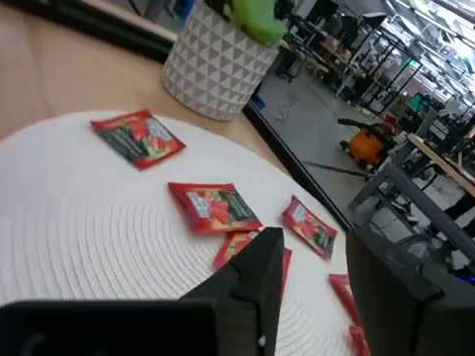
Checking alignment with the white disc at (46, 227): does the arm go left or right?
Left
How much more must the gripper move forward for its fingers to be level with the white disc at (46, 227)? No need to be exact.
76 millimeters
